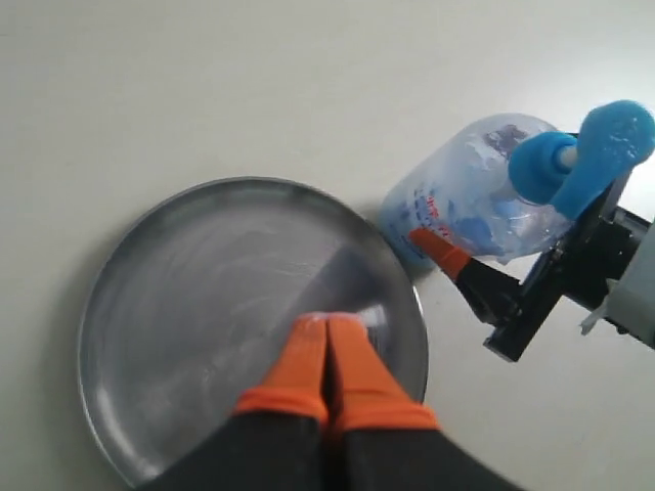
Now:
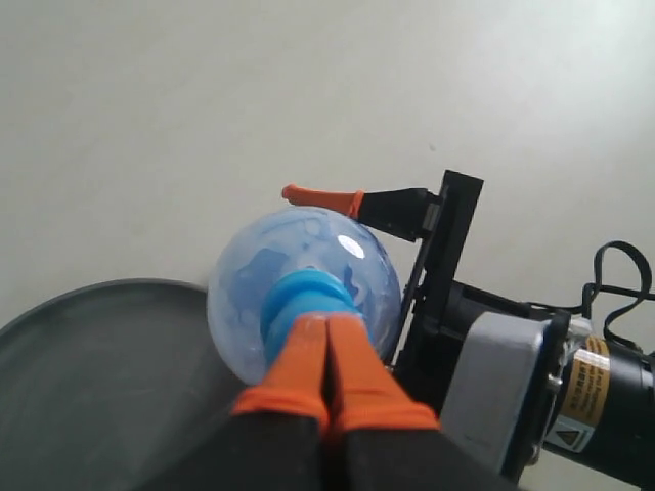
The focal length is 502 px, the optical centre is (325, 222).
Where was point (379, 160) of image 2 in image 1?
hidden
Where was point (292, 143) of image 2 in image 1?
[431, 141]
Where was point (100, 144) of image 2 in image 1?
[294, 94]
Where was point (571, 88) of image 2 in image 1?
[647, 174]
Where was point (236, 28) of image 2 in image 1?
[406, 49]
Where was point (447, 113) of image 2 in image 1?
hidden
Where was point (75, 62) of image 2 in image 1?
[288, 33]
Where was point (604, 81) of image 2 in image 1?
out of view
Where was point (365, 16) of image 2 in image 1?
[500, 72]
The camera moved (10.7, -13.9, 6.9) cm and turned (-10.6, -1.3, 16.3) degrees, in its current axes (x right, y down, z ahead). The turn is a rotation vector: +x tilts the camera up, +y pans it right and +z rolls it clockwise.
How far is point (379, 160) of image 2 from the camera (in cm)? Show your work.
Same point in image 1: hidden, so can't triangulate
Estimated depth: about 43.0 cm
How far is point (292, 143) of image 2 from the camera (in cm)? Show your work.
Same point in image 1: (431, 141)
Lens distortion: small
Without the rotation = (431, 141) rotated by (10.6, 1.3, -16.3) degrees = (407, 12)
Parallax in y = 12 - 143 = -131 px
Pixels from centre = 12 - 222 = -210 px
Depth = (focal length * move down - pixels from centre * move ahead) / parallax = (502 * (-13.9) - (-210) * 6.9) / (-131) = (-6977.8 - (-1449)) / (-131) = -5528.8 / (-131) = 42.2 cm
